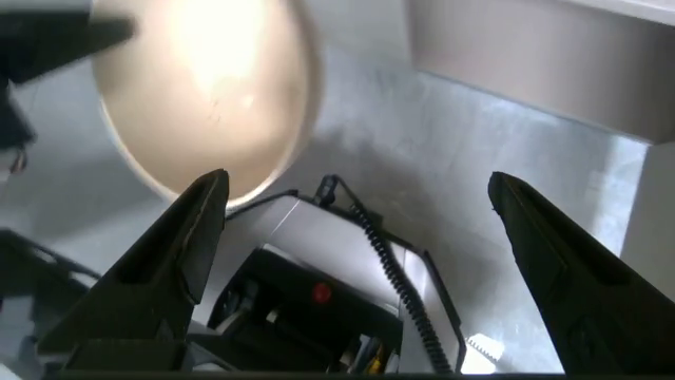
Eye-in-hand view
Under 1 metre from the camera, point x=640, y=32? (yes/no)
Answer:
yes
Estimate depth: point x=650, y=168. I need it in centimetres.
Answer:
50 centimetres
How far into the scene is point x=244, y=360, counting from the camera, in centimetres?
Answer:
40 centimetres
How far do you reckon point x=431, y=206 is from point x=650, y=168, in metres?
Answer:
0.34 metres
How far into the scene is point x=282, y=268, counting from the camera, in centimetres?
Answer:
55 centimetres
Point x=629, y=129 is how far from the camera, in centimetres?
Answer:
50 centimetres
